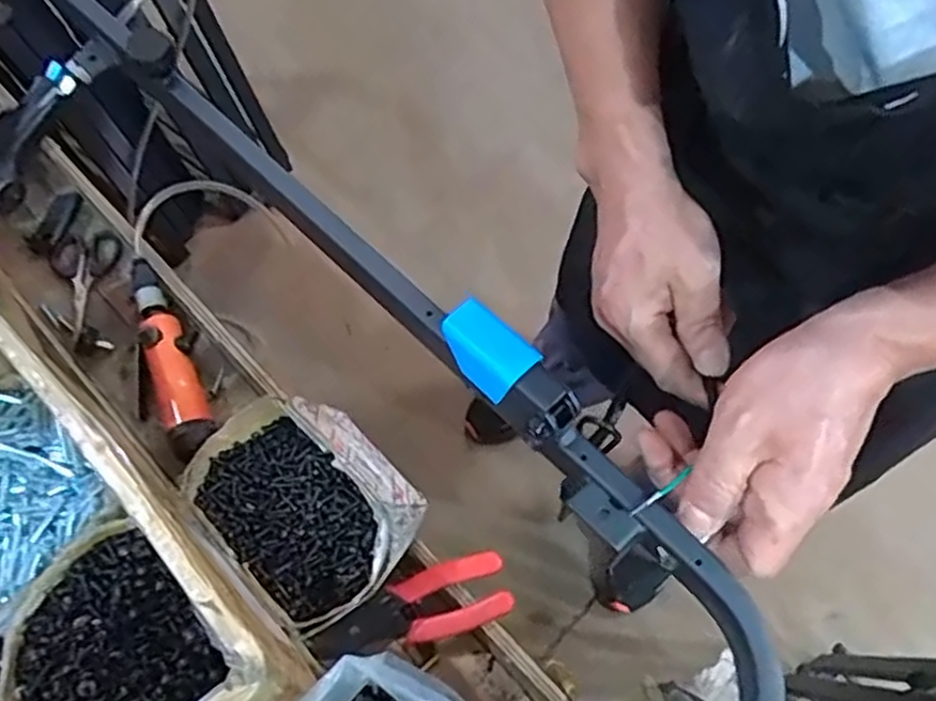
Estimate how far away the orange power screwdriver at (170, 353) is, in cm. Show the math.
Opposite edges: (132, 261), (199, 448)
Physical size parallel to the image plane ~ 18.5 cm
Apparent size = sqrt((199 - 132)**2 + (448 - 261)**2) = 199 px
Focal length ~ 760 px
Depth = focal length * physical size / apparent size = 760 * 18.5 / 199 = 70.7 cm
